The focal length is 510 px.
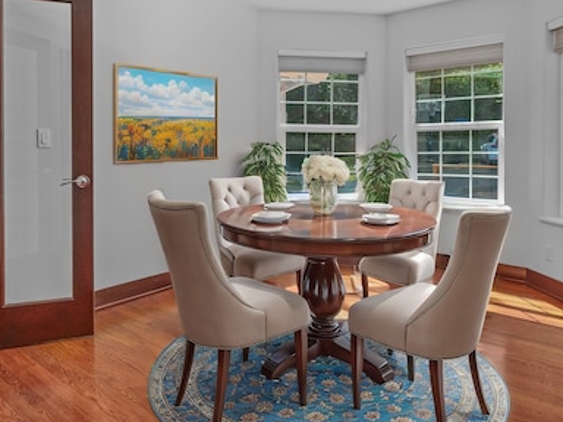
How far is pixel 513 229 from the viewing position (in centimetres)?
440

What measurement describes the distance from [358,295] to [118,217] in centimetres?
191

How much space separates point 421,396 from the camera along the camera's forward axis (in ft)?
7.99

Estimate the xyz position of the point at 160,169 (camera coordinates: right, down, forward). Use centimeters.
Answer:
(-96, -34, 404)

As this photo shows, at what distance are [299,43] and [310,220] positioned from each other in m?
2.90

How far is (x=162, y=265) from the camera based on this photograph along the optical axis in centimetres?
417

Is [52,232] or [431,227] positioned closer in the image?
[431,227]

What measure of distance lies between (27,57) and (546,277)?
157 inches

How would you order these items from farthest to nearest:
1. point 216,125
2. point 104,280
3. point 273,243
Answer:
point 216,125, point 104,280, point 273,243

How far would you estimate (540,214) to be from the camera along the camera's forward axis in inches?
165

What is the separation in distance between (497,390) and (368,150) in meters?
3.06

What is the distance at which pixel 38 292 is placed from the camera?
3.06 metres

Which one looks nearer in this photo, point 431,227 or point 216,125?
point 431,227

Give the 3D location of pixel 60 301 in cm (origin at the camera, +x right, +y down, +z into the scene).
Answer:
(-131, 53, 305)

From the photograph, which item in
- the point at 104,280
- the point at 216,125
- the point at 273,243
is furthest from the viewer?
the point at 216,125

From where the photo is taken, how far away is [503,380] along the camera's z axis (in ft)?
8.47

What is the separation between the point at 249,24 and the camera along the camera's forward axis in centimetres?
485

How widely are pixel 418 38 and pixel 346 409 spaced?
3.74m

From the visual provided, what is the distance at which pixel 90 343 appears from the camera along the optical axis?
3002 millimetres

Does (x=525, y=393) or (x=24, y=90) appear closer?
(x=525, y=393)

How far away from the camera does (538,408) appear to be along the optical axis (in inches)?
91.3

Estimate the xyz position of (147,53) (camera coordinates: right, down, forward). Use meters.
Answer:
(-1.03, -1.21, 3.84)

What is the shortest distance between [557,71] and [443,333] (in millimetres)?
2945
